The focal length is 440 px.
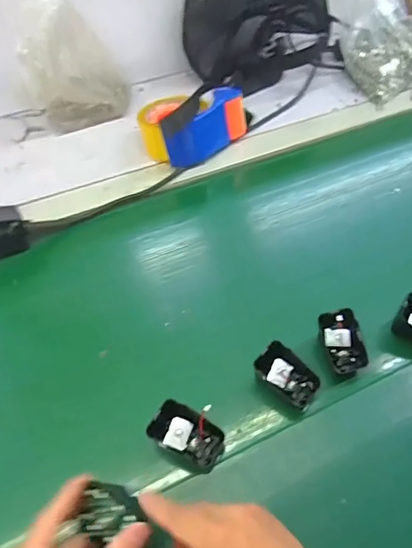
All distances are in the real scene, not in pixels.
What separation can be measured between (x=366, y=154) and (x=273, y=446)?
0.52 m

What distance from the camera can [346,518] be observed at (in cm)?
36.0

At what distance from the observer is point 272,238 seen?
0.66m

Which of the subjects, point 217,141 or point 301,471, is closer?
point 301,471

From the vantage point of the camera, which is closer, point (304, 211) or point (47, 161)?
point (304, 211)

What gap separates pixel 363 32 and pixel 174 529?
863mm

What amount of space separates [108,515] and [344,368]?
27.6 centimetres

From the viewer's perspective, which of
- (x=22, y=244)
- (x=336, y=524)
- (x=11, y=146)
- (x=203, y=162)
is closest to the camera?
(x=336, y=524)

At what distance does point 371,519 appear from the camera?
0.36m

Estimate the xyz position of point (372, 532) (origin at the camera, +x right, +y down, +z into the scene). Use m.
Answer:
(0.152, 0.237, 0.351)

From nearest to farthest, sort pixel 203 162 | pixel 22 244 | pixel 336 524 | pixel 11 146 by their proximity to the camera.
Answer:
pixel 336 524
pixel 22 244
pixel 203 162
pixel 11 146

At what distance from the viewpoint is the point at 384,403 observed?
0.43 metres

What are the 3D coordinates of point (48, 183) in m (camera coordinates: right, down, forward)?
(-0.226, -0.125, 0.724)

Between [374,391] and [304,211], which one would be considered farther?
[304,211]

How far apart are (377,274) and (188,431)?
1.297 ft

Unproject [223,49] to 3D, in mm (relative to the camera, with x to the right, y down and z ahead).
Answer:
(39, -376, 833)

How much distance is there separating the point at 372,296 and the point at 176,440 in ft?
1.30

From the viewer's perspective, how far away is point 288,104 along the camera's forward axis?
79.8 centimetres

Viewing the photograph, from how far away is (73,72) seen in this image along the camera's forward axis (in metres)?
0.72

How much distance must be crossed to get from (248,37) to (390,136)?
0.31 metres

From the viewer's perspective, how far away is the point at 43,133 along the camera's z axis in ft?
2.63

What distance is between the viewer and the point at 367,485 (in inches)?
14.86

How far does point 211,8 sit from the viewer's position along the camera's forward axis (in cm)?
78.7
